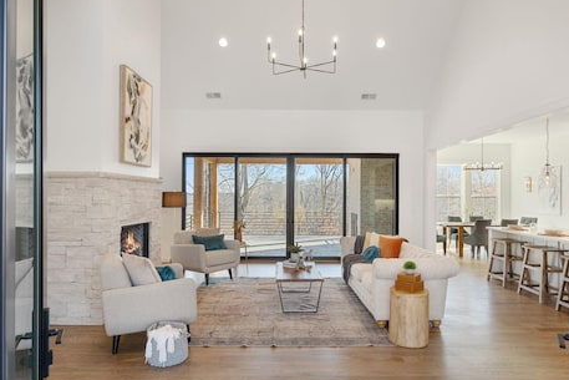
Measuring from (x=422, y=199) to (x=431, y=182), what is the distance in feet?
1.36

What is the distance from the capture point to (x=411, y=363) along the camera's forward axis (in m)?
3.42

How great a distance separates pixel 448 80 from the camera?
719cm

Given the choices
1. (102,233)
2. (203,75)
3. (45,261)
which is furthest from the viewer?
(203,75)

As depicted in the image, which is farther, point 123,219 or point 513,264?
point 513,264

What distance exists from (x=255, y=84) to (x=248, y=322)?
4947 millimetres

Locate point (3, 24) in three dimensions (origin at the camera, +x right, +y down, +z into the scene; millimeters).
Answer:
(-645, -380, 984)

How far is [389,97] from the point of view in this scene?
8294mm

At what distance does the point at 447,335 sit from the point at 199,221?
5690 millimetres

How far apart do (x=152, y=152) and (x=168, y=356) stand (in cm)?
320

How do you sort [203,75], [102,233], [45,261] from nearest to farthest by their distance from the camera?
[45,261]
[102,233]
[203,75]

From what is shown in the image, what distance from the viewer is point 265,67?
776cm

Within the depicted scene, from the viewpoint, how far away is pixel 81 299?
14.5 ft

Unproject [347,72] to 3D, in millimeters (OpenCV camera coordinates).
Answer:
(1179, -2169, 7860)

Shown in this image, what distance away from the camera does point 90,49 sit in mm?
4407

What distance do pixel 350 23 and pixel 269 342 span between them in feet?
17.7

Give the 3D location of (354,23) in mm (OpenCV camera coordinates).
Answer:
(1163, -2778, 7068)

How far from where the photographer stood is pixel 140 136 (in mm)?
5300

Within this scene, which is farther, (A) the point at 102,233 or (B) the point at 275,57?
(B) the point at 275,57

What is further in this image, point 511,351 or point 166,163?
point 166,163

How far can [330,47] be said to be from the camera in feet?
24.4

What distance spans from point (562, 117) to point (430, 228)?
2.98 m

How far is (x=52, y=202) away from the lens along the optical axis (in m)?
4.41
